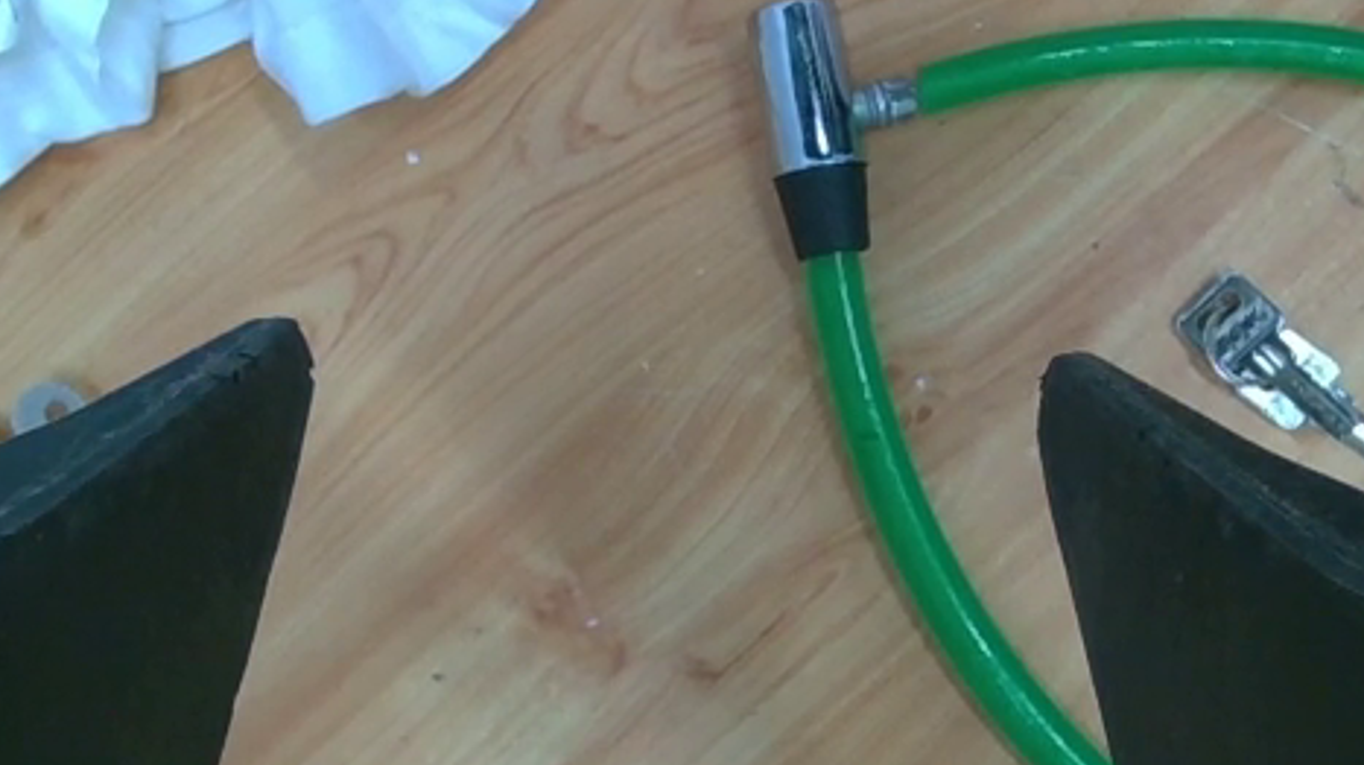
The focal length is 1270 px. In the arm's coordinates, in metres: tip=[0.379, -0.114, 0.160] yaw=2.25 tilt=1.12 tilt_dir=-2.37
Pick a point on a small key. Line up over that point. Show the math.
Small key: pixel (1269, 363)
Where the gripper would land: (785, 441)
Error right in the image: about 0.104 m
Error up in the image: about 0.017 m
Image right, in the arm's axes = (cos(yaw), sin(yaw)) = (cos(2.25), sin(2.25)) = (-0.628, 0.778)
Image up, in the arm's axes = (-sin(yaw), cos(yaw)) = (-0.778, -0.628)
Move = error right * image right + error up * image up = 0.104 * (-0.628, 0.778) + 0.017 * (-0.778, -0.628) = (-0.079, 0.070) m
Target = tip + move = (0.379, -0.114) + (-0.079, 0.070) = (0.300, -0.044) m
Length of the move = sqrt((-0.079)^2 + 0.070^2) = 0.106 m
Lined up before moving (within 0.02 m)? 0.106 >= 0.02, so no
